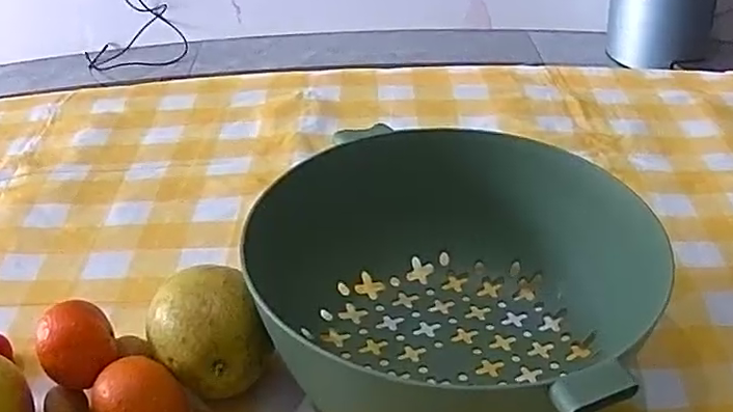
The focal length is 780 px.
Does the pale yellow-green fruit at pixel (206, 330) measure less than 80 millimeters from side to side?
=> yes
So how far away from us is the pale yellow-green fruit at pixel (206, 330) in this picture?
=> 34.8 centimeters
